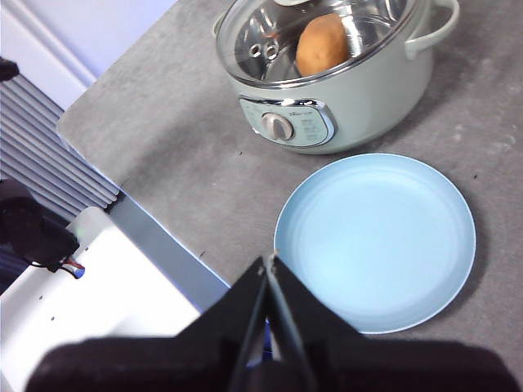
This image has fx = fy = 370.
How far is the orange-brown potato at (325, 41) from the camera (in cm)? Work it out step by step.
Real size ≈ 6.0 cm
Edges: (296, 52), (345, 35)
Apparent size = sqrt((345 - 296)^2 + (52 - 35)^2) = 52 px
Distance = focal length * real size / apparent size = 370 * 6.0 / 52 = 42.7 cm
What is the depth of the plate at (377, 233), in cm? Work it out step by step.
Real size ≈ 19.5 cm
Edges: (316, 172), (447, 303)
Apparent size = sqrt((447 - 316)^2 + (303 - 172)^2) = 185 px
Distance = focal length * real size / apparent size = 370 * 19.5 / 185 = 39.0 cm
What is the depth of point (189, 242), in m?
0.489
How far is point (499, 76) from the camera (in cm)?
44.0
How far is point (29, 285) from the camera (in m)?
0.556
